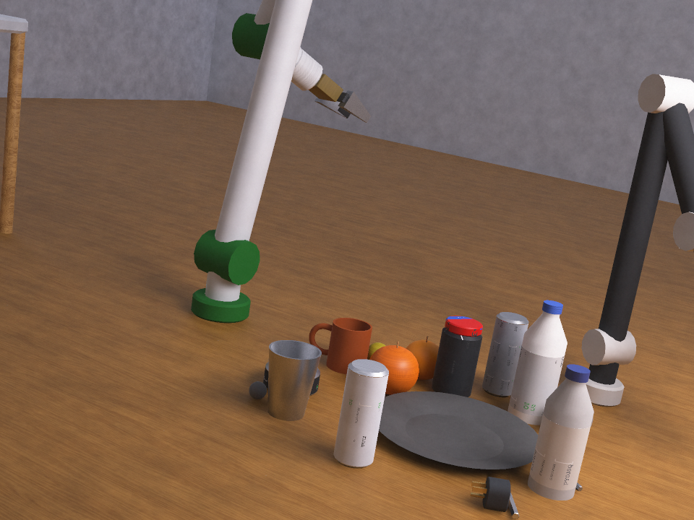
**Need to know the nearer one: the can at x=361, y=413 or the bottle at x=538, y=365.**
the can

**Straight-line distance, the spot at pixel x=429, y=236 to the spot at pixel x=359, y=94, in m?**
2.44 metres

**distance camera the ball at x=257, y=390
I need it in m.**
1.32 metres

**Which of the spot at pixel x=429, y=236 or the cup at x=290, y=378 is the shorter distance from the camera?**
the cup at x=290, y=378

**Along the viewing direction, how far away is the spot at pixel x=544, y=497, in m?**
1.18 metres

